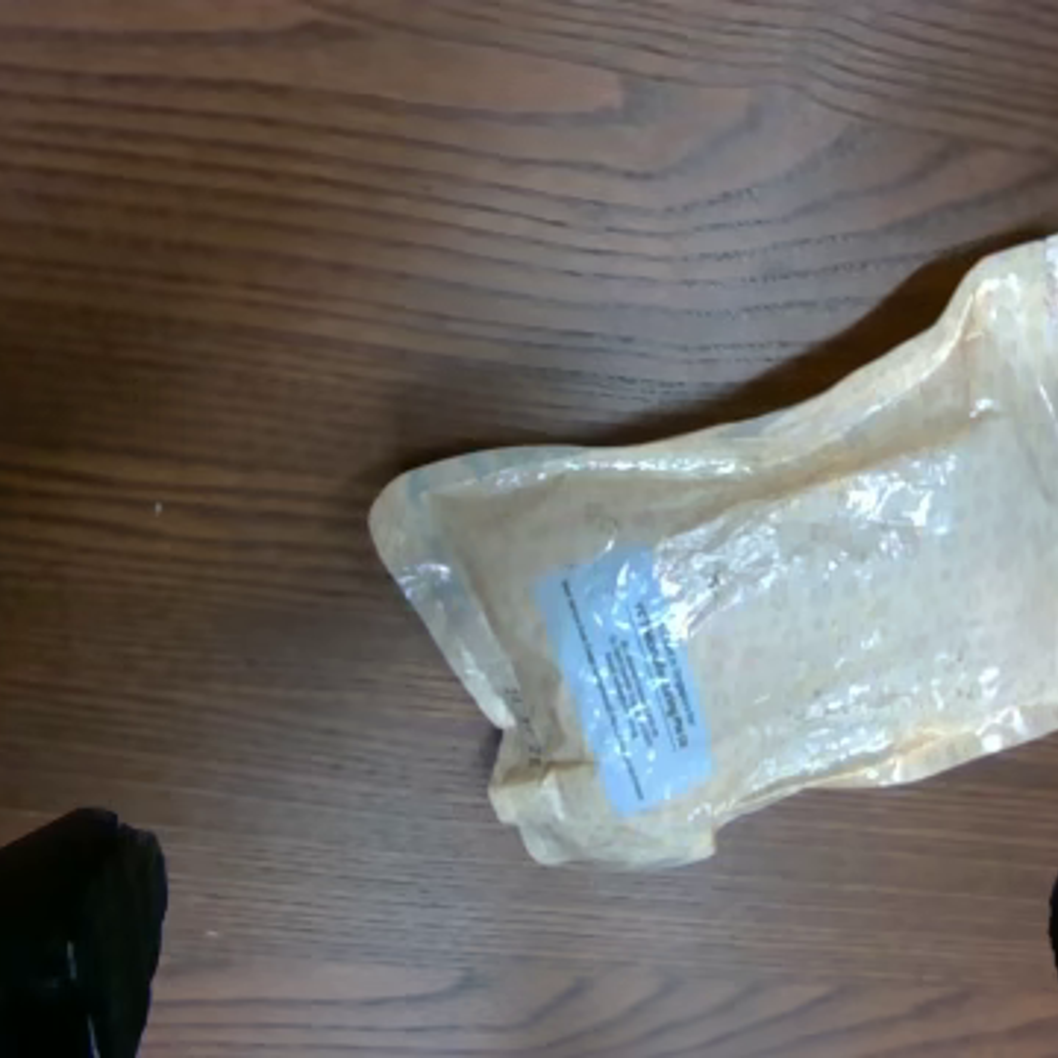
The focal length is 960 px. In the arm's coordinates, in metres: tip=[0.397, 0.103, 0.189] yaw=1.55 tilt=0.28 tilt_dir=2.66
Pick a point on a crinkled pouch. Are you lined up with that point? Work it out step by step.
Crinkled pouch: pixel (824, 592)
Where the gripper would land: (514, 529)
Offset right in the picture ≈ 0.086 m
Offset up in the picture ≈ -0.019 m
Picture right, in the arm's axes = (cos(yaw), sin(yaw)) = (cos(1.55), sin(1.55)) = (0.021, 1.000)
Picture up, in the arm's axes = (-sin(yaw), cos(yaw)) = (-1.000, 0.021)
Move = offset right × picture right + offset up × picture up = 0.086 × (0.021, 1.000) + (-0.019) × (-1.000, 0.021) = (0.021, 0.086) m
Goal = tip + move = (0.397, 0.103) + (0.021, 0.086) = (0.418, 0.189) m
Distance to move = √(0.021² + 0.086²) = 0.089 m
Lined up (within 0.02 m)? 0.089 ≥ 0.02, so no
